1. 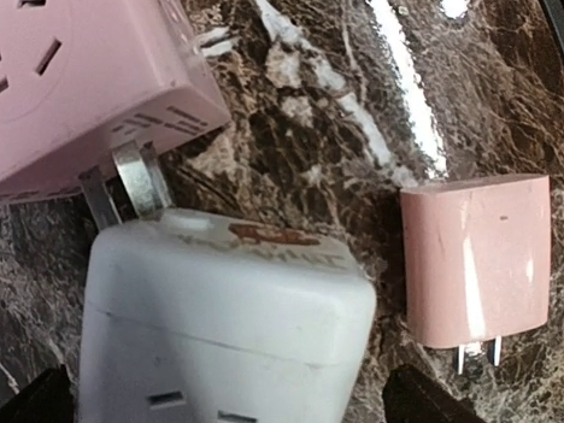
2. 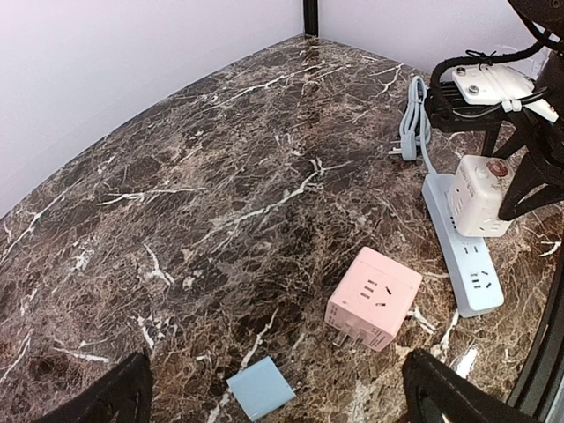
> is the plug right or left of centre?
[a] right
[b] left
a
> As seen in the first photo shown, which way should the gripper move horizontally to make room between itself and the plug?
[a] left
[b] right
a
